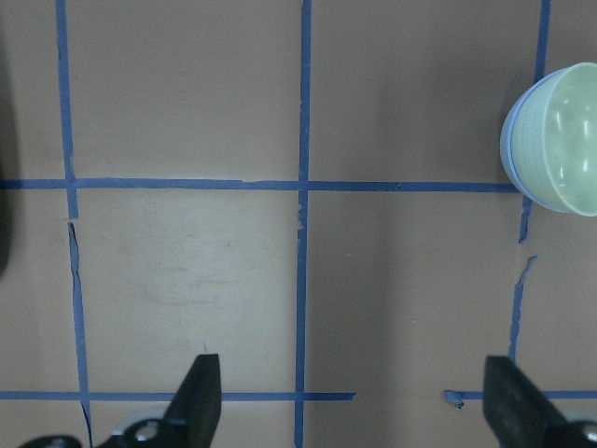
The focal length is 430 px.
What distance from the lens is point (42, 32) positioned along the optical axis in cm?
42.7

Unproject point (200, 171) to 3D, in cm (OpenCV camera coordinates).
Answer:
(-10.5, -5.7, 45.2)

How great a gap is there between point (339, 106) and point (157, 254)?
0.811ft

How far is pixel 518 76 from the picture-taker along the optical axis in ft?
1.457

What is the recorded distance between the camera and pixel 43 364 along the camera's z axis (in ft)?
1.583

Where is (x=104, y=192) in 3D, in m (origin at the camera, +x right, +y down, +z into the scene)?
(-0.206, -0.035, 0.453)

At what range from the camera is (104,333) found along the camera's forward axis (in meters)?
0.478

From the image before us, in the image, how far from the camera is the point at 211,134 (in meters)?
0.446

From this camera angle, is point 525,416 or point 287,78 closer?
point 525,416

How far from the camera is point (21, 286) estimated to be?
1.534 feet

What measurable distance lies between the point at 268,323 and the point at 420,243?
188 millimetres

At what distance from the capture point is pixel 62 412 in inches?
19.37

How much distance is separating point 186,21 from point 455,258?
0.372 metres

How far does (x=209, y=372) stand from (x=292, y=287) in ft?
1.111

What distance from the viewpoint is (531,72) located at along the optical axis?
1.457 feet

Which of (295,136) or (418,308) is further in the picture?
(418,308)

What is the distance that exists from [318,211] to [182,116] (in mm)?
171

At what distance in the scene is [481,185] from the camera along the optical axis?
0.461 meters

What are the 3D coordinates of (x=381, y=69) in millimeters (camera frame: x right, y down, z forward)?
(82, -159, 439)

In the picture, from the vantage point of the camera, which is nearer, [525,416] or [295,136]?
[525,416]

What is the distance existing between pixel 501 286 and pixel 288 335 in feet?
0.794
